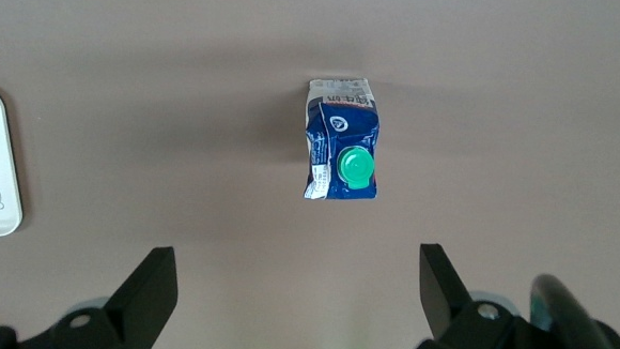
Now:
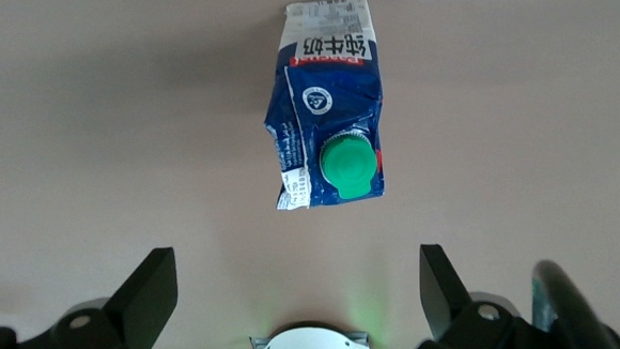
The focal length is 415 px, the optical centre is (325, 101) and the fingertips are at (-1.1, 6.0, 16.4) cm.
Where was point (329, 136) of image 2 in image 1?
[344, 146]
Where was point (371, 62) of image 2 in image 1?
[372, 108]
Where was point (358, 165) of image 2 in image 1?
[362, 166]
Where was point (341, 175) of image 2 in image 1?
[351, 171]
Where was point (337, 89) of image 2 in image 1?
[351, 119]
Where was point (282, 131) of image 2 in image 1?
[317, 136]
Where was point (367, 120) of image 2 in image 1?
[369, 139]
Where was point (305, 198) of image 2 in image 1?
[325, 187]
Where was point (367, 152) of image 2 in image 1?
[368, 158]
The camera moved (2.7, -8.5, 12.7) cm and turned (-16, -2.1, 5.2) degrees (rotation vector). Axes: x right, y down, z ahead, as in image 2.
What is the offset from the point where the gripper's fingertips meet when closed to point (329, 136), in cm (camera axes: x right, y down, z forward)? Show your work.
In image 1: (344, 146)
Lens distortion: small
Without the rotation = (344, 146) rotated by (16, 2.1, -5.2) degrees = (358, 27)
Disparity in y = 27 − 136 = -109 px
Pixels from centre = 27 − 101 = -74 px
Depth = (focal length × move down − pixels from centre × move ahead) / disparity = (415 × (-8.5) − (-74) × 12.7) / (-109) = (-3527.5 − (-939.8)) / (-109) = -2587.7 / (-109) = 23.7 cm
Right of the camera = (x − centre x) × depth / focal length = (329 − 325) × 23.7 / 415 = 0.2 cm
Down from the camera = (y − centre y) × depth / focal length = (136 − 101) × 23.7 / 415 = 2.0 cm
From the fingertips = (right, down, depth) − fingertips = (0.2, 2.0, 23.7) − (-1.1, 6.0, 16.4) = (1.3, -4.0, 7.3) cm
Is that point where the fingertips would close? no
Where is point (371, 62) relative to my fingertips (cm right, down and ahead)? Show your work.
In image 1: (372, 108)
Lens distortion: small
Without the rotation = (372, 108) rotated by (16, 2.1, -5.2) degrees = (385, -16)
Disparity in y = -16 − 62 = -78 px
Pixels from centre = -16 − 101 = -117 px
Depth = (focal length × move down − pixels from centre × move ahead) / disparity = (415 × (-8.5) − (-117) × 12.7) / (-78) = (-3527.5 − (-1485.9)) / (-78) = -2041.6 / (-78) = 26.2 cm
Right of the camera = (x − centre x) × depth / focal length = (371 − 325) × 26.2 / 415 = 2.9 cm
Down from the camera = (y − centre y) × depth / focal length = (62 − 101) × 26.2 / 415 = -2.5 cm
From the fingertips = (right, down, depth) − fingertips = (2.9, -2.5, 26.2) − (-1.1, 6.0, 16.4) = (4.0, -8.5, 9.8) cm
Is that point where the fingertips would close? no
